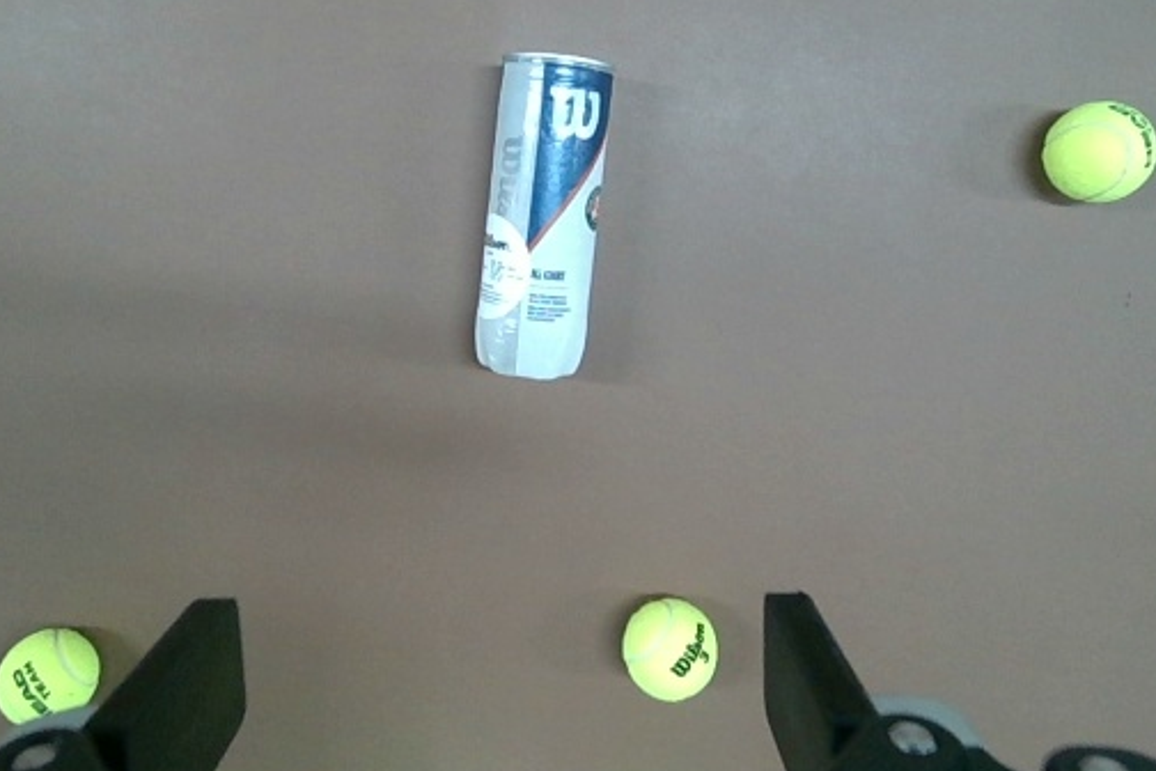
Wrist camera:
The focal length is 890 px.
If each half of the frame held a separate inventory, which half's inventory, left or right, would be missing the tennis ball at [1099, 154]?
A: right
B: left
B
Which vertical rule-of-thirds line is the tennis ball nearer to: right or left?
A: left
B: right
B
